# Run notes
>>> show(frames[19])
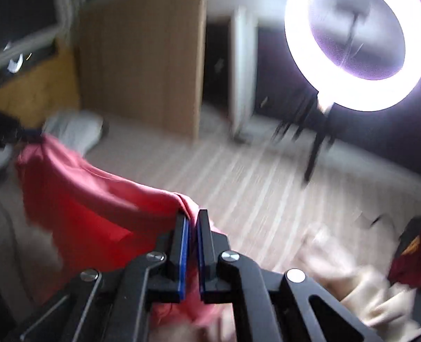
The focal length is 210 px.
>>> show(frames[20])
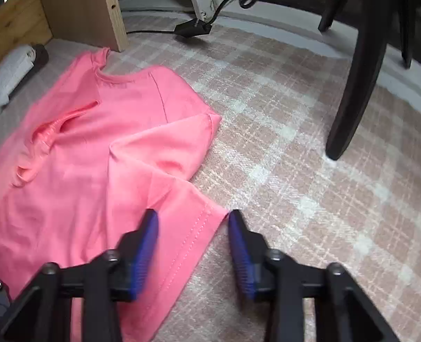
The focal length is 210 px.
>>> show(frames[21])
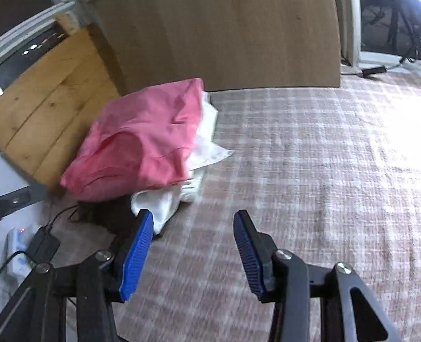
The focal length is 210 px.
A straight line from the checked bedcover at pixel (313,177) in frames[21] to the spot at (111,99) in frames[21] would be 53.0 cm long.
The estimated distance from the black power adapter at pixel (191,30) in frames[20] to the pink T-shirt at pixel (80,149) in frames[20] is 17.7 cm.
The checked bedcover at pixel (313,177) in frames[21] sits 27.3 cm from the camera.
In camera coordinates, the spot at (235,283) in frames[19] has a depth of 6.8 cm.
